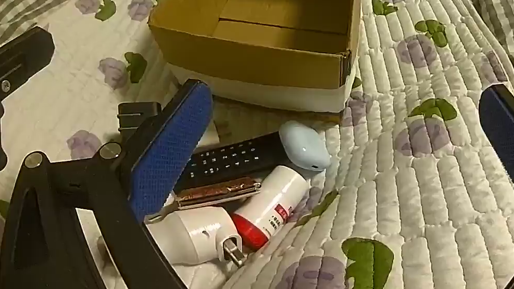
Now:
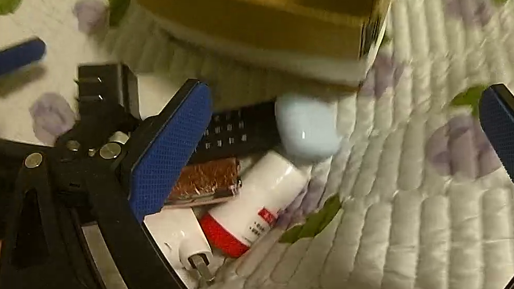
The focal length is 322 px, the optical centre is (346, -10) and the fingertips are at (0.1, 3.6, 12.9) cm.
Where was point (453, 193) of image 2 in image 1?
[416, 165]
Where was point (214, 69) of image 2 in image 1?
[224, 112]
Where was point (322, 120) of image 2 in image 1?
[316, 141]
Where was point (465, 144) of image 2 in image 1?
[421, 135]
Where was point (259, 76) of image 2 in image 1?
[261, 114]
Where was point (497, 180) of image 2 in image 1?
[446, 151]
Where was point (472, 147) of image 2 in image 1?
[427, 136]
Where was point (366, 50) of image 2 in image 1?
[344, 81]
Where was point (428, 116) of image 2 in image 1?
[394, 127]
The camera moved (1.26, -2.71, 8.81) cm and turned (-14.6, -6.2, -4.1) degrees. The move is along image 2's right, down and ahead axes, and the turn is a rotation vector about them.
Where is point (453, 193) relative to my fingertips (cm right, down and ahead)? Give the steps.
Same point in image 1: (416, 165)
Lens distortion: too large to triangulate
Depth ≈ 13.1 cm
Right of the camera ≈ 5.3 cm
Down from the camera ≈ 10.1 cm
Offset = (right, down, depth) - fingertips = (5.3, 10.1, 13.1) - (0.1, 3.6, 12.9) = (5.2, 6.5, 0.2) cm
Between the fingers? no
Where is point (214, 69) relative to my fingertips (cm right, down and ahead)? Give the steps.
Same point in image 1: (224, 112)
Lens distortion: too large to triangulate
Depth ≈ 24.9 cm
Right of the camera ≈ -11.0 cm
Down from the camera ≈ 6.6 cm
Offset = (right, down, depth) - fingertips = (-11.0, 6.6, 24.9) - (0.1, 3.6, 12.9) = (-11.1, 3.0, 12.0) cm
Between the fingers? no
